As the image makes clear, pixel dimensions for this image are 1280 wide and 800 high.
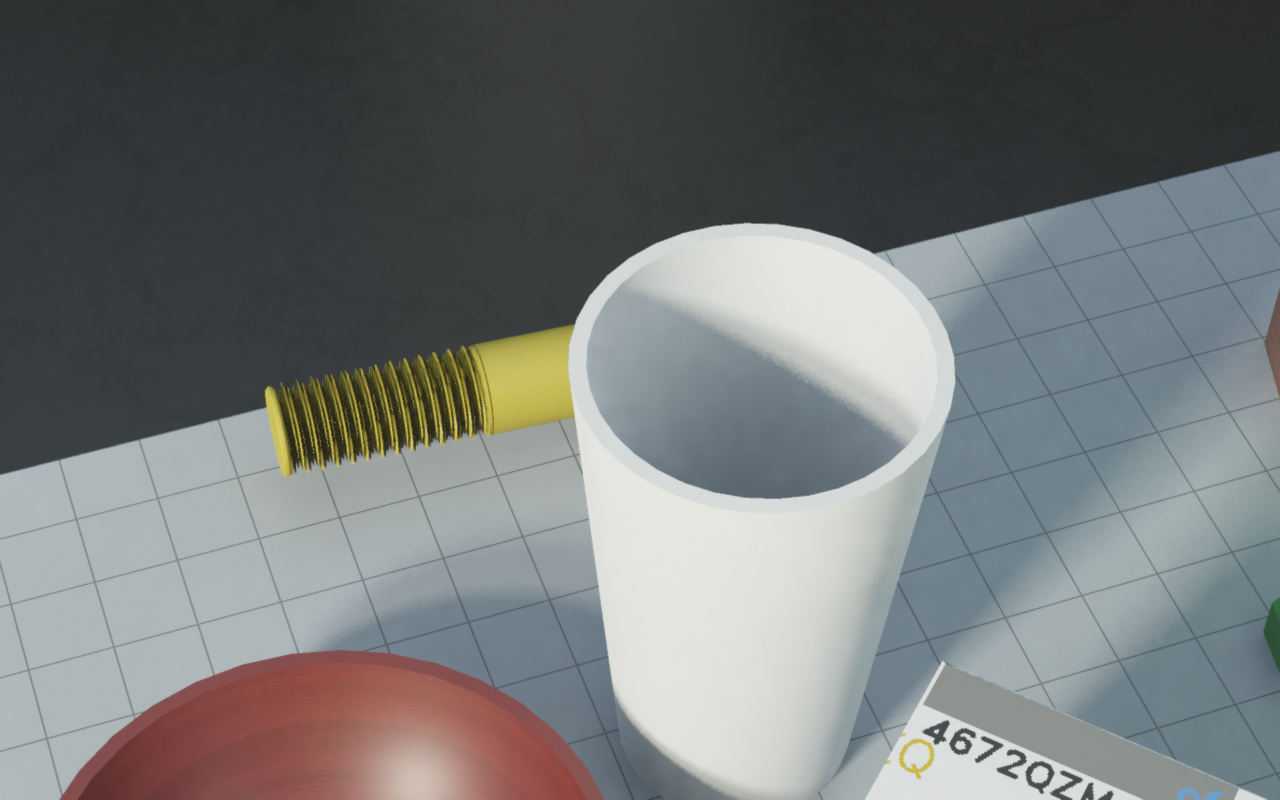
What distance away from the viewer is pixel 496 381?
0.589m

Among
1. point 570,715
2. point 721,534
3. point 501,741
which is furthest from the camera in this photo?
point 570,715

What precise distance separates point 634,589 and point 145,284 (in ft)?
4.232

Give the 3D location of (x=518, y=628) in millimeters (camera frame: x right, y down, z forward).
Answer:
(-25, 46, 577)

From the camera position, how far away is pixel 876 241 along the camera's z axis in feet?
5.844

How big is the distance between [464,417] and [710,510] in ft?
0.455

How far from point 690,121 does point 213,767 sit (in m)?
1.345

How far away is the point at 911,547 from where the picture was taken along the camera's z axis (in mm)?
592

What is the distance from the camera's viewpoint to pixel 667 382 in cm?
52.0

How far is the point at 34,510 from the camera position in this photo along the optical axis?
1.950ft

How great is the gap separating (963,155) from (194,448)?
4.183 feet

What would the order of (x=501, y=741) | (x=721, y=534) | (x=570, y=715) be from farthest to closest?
(x=570, y=715), (x=501, y=741), (x=721, y=534)

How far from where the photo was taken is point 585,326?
1.596 ft

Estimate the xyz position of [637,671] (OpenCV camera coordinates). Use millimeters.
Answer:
(0, 50, 519)

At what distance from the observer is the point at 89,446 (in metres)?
1.661

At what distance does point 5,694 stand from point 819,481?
168mm

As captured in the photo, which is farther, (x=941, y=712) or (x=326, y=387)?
(x=326, y=387)

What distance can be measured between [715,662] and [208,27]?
146.1cm

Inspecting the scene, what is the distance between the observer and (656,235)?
1781 millimetres

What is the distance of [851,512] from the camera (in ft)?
1.529

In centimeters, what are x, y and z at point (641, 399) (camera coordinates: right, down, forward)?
(0.0, 0.0, 51.7)

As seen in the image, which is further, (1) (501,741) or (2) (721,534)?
(1) (501,741)
